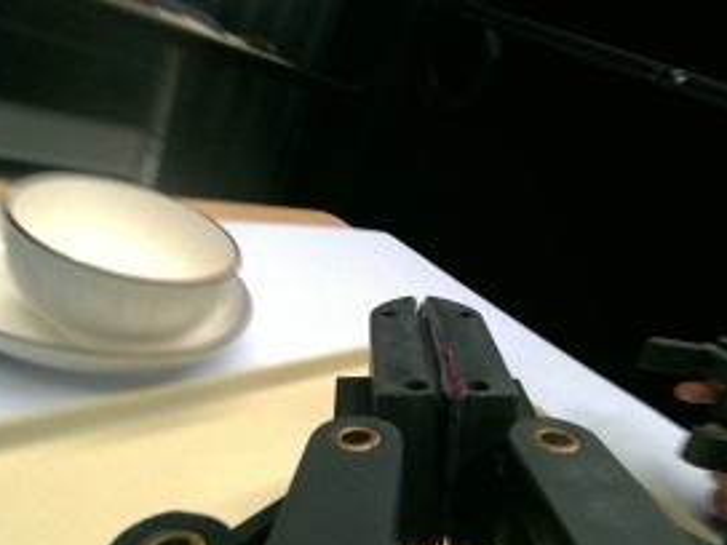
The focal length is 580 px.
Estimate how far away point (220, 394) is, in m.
0.32
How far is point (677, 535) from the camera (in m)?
0.06
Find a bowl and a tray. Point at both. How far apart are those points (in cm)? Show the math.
Bowl: pixel (102, 217), depth ~ 33.6 cm
Tray: pixel (12, 498), depth ~ 22.4 cm
Gap across the image ~ 13.0 cm
Depth gap = 33.6 - 22.4 = 11.2 cm
Total distance = sqrt(gap across the image**2 + depth gap**2) = sqrt(13.0**2 + 11.2**2) = 17.2 cm
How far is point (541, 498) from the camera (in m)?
0.06
